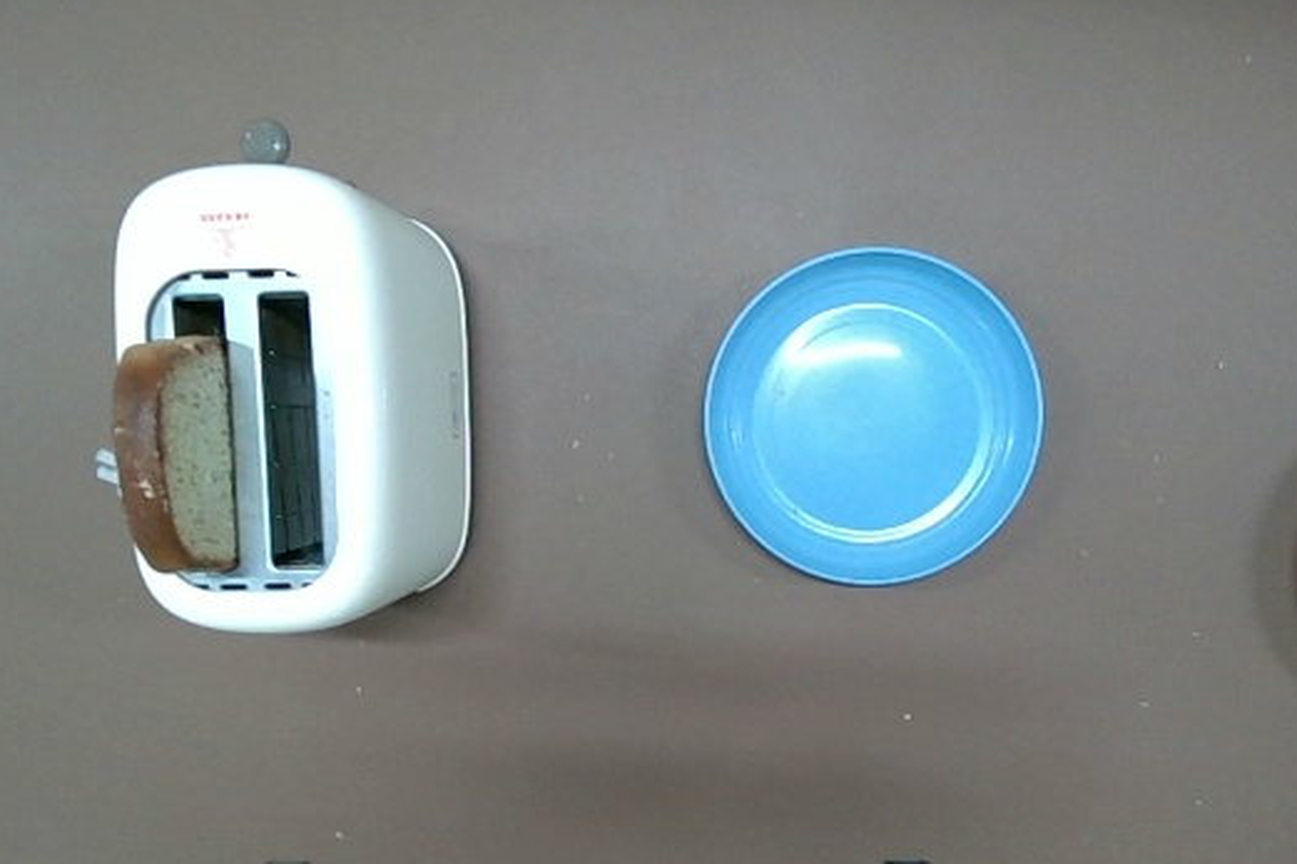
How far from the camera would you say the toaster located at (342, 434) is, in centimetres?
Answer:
44.6 centimetres
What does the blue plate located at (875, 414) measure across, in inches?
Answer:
7.8 inches
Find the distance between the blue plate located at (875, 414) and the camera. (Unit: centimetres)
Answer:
58.1 centimetres
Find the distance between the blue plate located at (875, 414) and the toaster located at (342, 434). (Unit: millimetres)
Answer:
308 millimetres
